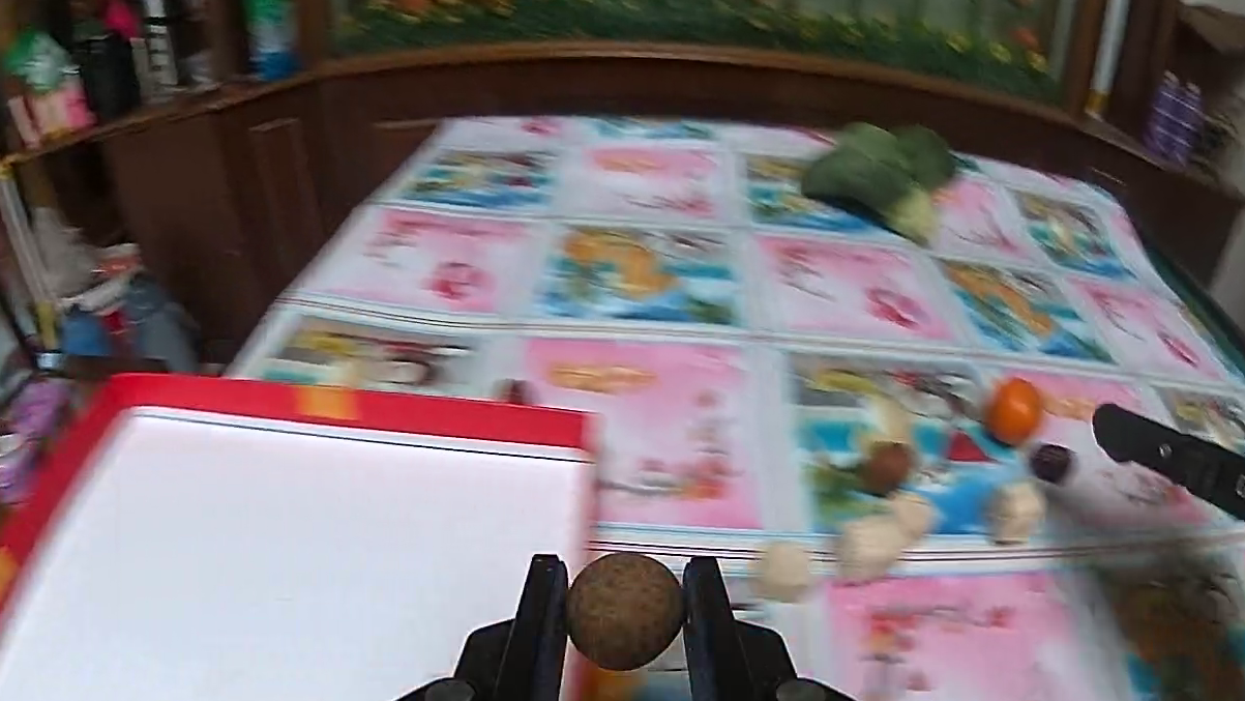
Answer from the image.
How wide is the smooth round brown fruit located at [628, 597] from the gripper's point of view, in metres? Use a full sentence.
Edge to edge, the smooth round brown fruit located at [628, 597] spans 0.022m.
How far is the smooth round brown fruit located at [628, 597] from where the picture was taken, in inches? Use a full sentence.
The camera sees the smooth round brown fruit located at [628, 597] at a depth of 4.3in.
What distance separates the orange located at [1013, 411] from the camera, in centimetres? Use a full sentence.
The camera sees the orange located at [1013, 411] at a depth of 28.6cm.
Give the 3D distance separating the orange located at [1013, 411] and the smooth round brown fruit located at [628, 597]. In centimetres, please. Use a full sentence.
Measured in 3D, the distance from the orange located at [1013, 411] to the smooth round brown fruit located at [628, 597] is 26.9cm.
